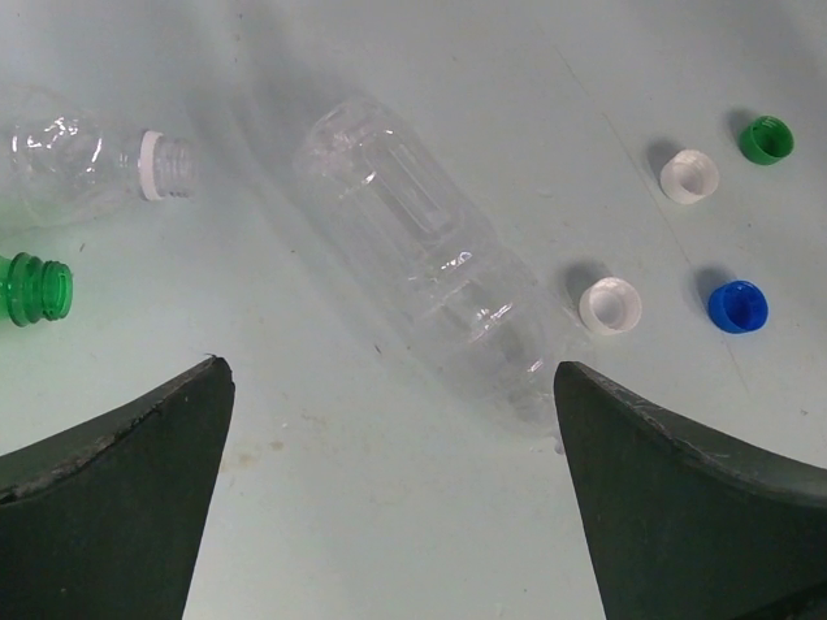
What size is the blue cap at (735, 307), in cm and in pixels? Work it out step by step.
Physical size ≈ 3.5 cm
Endpoints: (708, 307), (767, 307)
Apparent size = 767 - 708 = 59 px
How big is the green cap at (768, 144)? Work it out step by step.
Physical size ≈ 3.0 cm
Endpoints: (749, 125), (783, 158)
Apparent size = sqrt((783 - 749)^2 + (158 - 125)^2) = 47 px
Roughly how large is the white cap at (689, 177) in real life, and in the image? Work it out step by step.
Physical size ≈ 3.1 cm
Endpoints: (671, 159), (707, 195)
Apparent size = sqrt((707 - 671)^2 + (195 - 159)^2) = 51 px
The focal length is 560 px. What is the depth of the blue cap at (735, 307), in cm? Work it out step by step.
Distance from the camera = focal length * physical size / apparent size = 560 * 3.5 / 59 = 33.2 cm
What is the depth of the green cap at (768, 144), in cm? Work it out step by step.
Distance from the camera = focal length * physical size / apparent size = 560 * 3.0 / 47 = 35.7 cm
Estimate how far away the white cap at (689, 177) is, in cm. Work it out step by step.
Distance from the camera = focal length * physical size / apparent size = 560 * 3.1 / 51 = 34.0 cm
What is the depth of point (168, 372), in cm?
26.9
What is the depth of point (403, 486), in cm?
27.5
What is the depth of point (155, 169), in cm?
25.0
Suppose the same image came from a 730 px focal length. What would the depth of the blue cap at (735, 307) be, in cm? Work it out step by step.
Distance from the camera = focal length * physical size / apparent size = 730 * 3.5 / 59 = 43.3 cm
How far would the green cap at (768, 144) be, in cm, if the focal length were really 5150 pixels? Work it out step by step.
Distance from the camera = focal length * physical size / apparent size = 5150 * 3.0 / 47 = 328.7 cm
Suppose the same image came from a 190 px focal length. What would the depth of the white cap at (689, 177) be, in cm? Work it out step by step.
Distance from the camera = focal length * physical size / apparent size = 190 * 3.1 / 51 = 11.5 cm
